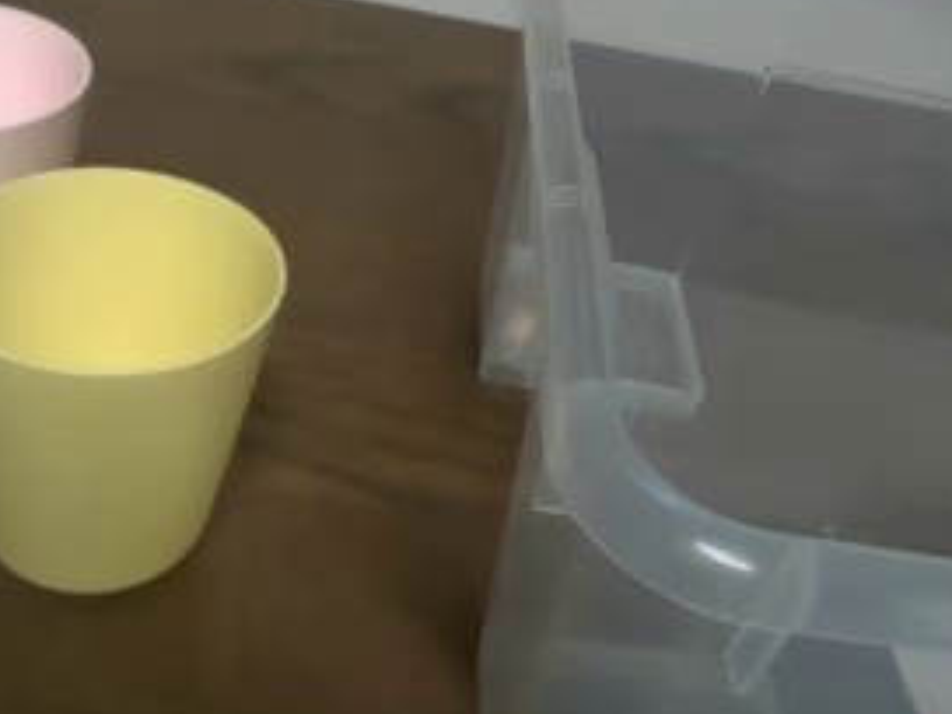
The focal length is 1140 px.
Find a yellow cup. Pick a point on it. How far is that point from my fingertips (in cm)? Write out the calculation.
Where the fingertips would meet: pixel (435, 597), depth ≈ 9.5 cm
Yellow cup: pixel (106, 278), depth ≈ 29.3 cm
Forward = object depth - fingertip depth = 29.3 - 9.5 = 19.8 cm
Right of the fingertips ≈ -8.7 cm
Down from the fingertips ≈ -1.2 cm
Straight-line distance = sqrt(forward^2 + right^2 + down^2) = sqrt(19.8^2 + (-8.7)^2 + (-1.2)^2) = 21.7 cm
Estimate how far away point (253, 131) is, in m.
0.478
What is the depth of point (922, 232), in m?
0.426
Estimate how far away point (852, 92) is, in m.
0.393
